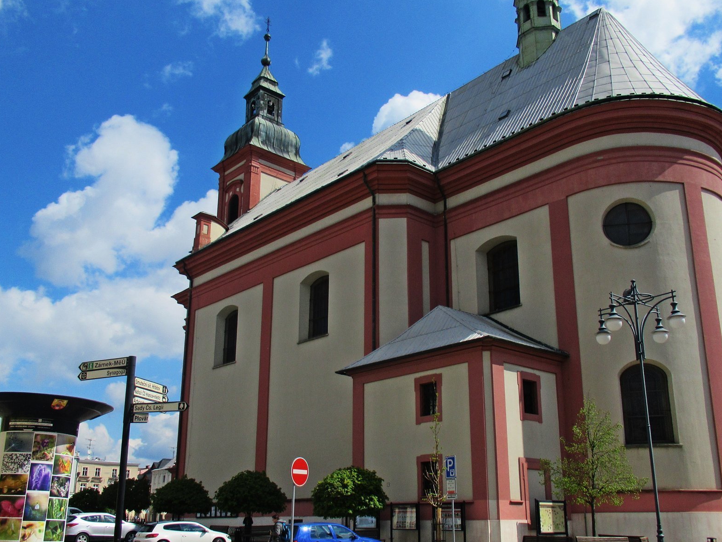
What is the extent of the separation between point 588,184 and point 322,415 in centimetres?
1353

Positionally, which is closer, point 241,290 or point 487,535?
point 487,535

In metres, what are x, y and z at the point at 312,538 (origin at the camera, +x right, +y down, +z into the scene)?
(-1.17, 6.50, 17.12)

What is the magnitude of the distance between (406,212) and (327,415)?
8.72 metres

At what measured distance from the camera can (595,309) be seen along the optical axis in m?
23.0

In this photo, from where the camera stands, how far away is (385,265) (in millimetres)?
28035

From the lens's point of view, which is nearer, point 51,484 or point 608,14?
point 51,484

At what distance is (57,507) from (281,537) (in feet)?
27.4

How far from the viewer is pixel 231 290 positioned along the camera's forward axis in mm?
37585

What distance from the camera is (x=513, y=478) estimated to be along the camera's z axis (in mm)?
20444

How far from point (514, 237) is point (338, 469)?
10674 mm

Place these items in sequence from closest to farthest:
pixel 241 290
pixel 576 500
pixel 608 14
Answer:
pixel 576 500
pixel 608 14
pixel 241 290

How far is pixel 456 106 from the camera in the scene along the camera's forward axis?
34.7m

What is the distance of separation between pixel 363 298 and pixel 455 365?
7472 millimetres

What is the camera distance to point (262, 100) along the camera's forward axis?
50.8 metres

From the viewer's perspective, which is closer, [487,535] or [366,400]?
[487,535]

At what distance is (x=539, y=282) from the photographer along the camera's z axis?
2492 cm

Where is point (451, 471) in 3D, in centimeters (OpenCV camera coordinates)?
(197, 437, 1540)

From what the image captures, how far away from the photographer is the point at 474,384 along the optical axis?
21083mm

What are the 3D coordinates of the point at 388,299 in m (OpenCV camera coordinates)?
(1.06, 1.11, 27.57)

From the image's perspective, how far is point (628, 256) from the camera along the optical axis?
2307 cm

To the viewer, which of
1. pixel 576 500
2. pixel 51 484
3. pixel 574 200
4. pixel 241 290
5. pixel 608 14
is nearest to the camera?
pixel 51 484

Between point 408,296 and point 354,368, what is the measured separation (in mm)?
3927
